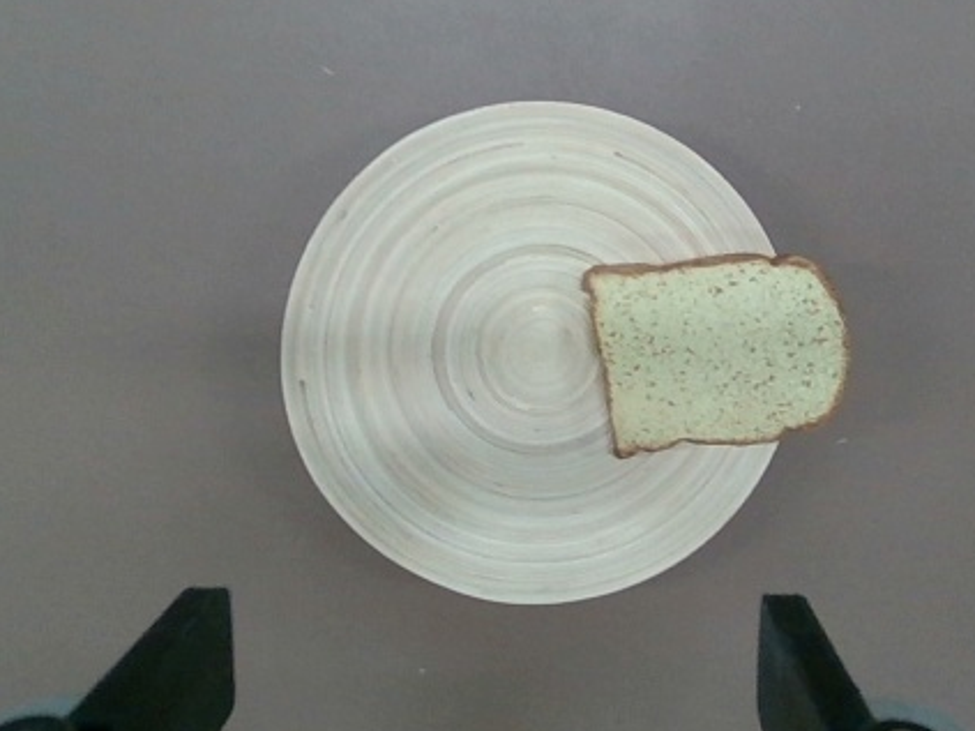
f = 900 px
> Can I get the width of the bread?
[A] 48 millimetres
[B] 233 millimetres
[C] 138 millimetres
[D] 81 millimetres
[C] 138 millimetres
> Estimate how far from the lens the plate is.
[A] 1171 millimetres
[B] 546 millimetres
[B] 546 millimetres
